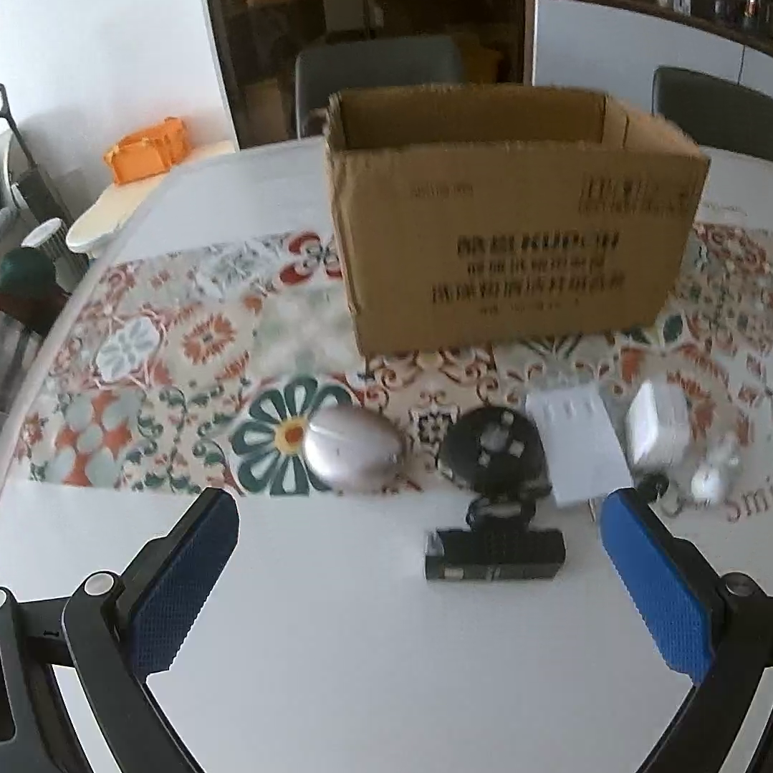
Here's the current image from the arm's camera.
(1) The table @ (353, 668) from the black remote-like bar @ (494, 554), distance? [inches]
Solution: 3.7
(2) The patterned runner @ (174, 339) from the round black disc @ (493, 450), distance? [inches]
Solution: 11.2
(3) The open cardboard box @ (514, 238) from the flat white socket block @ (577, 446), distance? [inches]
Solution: 4.9
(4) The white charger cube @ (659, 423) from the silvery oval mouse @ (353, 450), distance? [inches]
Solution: 6.7
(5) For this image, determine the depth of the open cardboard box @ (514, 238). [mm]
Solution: 240
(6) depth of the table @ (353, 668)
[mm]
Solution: 183
